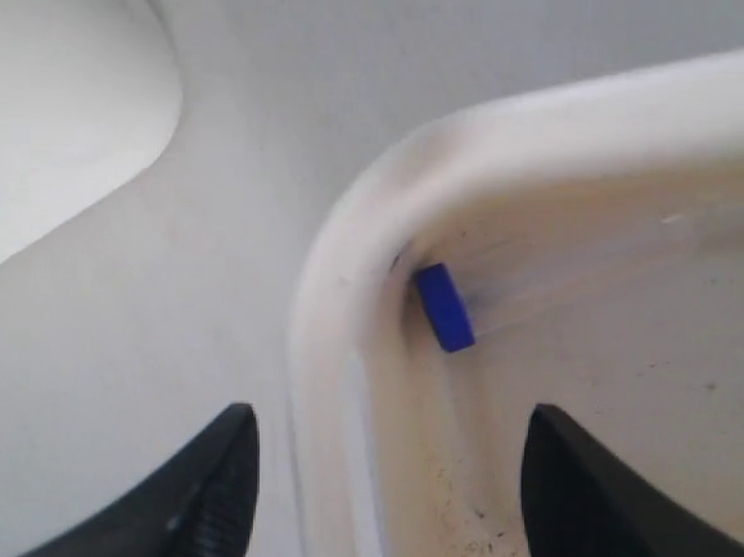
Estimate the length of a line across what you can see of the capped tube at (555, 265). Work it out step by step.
Actual span: about 10.9 cm
Endpoints: (426, 314), (692, 214)
Apparent span = sqrt((692 - 426)^2 + (314 - 214)^2) = 284 px
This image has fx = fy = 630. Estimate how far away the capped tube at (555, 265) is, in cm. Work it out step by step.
Distance from the camera = focal length * actual span / apparent span = 630 * 10.9 / 284 = 24.2 cm
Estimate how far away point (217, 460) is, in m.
0.092
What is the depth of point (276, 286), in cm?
27.9
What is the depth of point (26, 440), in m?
0.295
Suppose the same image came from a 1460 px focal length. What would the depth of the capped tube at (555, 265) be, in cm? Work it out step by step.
Distance from the camera = focal length * actual span / apparent span = 1460 * 10.9 / 284 = 56.0 cm
